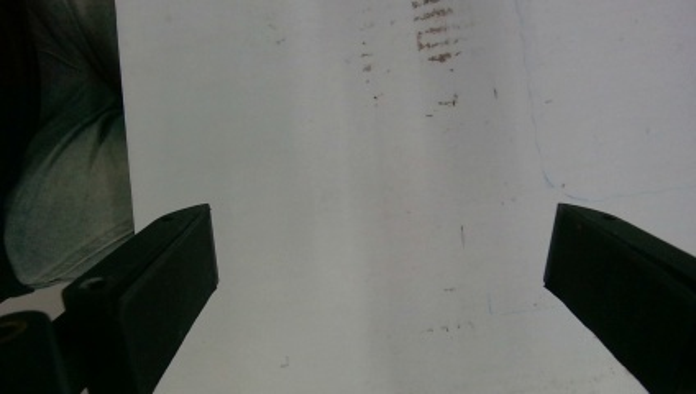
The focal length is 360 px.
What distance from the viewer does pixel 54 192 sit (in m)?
0.350

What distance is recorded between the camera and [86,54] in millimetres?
416

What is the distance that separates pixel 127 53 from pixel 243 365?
0.246 m

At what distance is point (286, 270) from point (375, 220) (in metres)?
0.073

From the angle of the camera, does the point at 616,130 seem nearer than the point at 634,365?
No

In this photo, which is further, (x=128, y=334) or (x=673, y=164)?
(x=673, y=164)

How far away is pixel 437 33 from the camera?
0.262m

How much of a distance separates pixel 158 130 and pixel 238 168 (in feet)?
0.220

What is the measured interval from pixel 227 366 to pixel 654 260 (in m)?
0.261

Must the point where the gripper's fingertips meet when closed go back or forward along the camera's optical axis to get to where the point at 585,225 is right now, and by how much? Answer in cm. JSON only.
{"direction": "back", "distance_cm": 3.0}

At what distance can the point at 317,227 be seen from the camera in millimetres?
258

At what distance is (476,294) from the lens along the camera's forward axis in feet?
0.834

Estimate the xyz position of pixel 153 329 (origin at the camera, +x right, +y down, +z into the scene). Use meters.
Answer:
(-0.037, 0.025, 0.068)

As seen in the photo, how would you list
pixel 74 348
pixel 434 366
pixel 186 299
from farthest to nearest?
pixel 434 366, pixel 186 299, pixel 74 348

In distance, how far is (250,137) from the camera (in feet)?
0.859

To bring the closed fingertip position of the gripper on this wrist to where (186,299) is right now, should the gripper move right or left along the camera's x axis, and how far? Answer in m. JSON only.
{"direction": "left", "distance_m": 0.045}

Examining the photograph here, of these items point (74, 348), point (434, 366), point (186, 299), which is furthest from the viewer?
point (434, 366)

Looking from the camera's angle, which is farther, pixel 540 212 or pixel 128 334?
pixel 540 212

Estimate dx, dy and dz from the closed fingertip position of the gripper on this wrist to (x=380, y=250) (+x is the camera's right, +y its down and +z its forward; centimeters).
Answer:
(1.4, 3.2, 14.4)

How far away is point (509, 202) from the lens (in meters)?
0.256

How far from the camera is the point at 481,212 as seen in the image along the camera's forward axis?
257 mm

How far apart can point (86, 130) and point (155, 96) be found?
7.54 inches

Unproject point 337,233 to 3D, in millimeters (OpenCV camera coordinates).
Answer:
(-7, 27, 258)

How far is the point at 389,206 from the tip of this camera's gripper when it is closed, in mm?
147

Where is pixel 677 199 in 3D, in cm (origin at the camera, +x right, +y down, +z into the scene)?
(23.6, 0.2, 25.4)

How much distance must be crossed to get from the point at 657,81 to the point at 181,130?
1.149 ft

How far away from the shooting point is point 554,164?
0.257 metres
